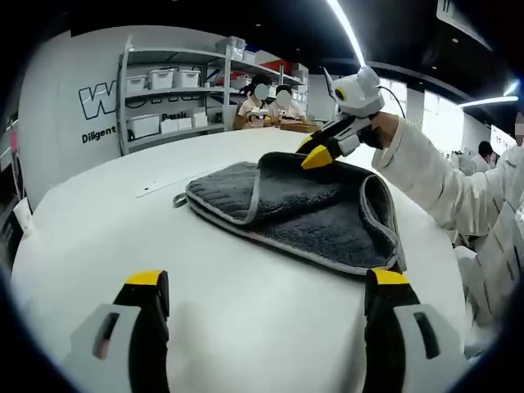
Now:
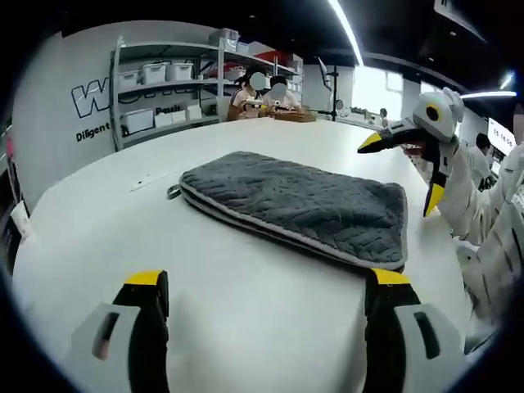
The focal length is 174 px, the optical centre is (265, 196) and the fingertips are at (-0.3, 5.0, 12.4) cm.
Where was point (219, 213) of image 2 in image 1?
[226, 223]
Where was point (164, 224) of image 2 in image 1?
[169, 232]
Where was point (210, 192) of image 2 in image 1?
[217, 203]
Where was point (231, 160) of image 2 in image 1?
[236, 171]
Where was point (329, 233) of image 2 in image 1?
[328, 242]
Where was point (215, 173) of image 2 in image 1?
[221, 184]
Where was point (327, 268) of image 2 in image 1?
[327, 275]
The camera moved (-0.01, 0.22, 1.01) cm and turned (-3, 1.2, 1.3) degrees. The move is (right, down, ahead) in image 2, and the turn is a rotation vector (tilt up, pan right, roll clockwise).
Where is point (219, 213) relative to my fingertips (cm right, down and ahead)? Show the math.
Same point in image 1: (226, 223)
Lens distortion: small
With the camera's turn undone = (226, 223) rotated by (3, -1.2, -1.3) degrees = (223, 215)
Disparity in x = 223 - 219 = 4 px, too small to triangulate
Estimated depth ≈ 21.2 cm
Right of the camera = (x - centre x) · depth / focal length = (219 - 265) · 21.2 / 174 = -5.6 cm
Down from the camera = (y - centre y) · depth / focal length = (213 - 196) · 21.2 / 174 = 2.1 cm
From the fingertips = (right, down, depth) - fingertips = (-5.6, 2.1, 21.2) - (-0.3, 5.0, 12.4) = (-5.3, -2.9, 8.8) cm
Between the fingers? no
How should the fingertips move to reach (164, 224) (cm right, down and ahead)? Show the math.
Same point in image 1: (169, 232)
Lens distortion: too large to triangulate
Estimated depth ≈ 20.1 cm
Right of the camera ≈ -13.5 cm
Down from the camera ≈ 3.7 cm
From the fingertips = (right, down, depth) - fingertips = (-13.5, 3.7, 20.1) - (-0.3, 5.0, 12.4) = (-13.2, -1.3, 7.7) cm
Between the fingers? no
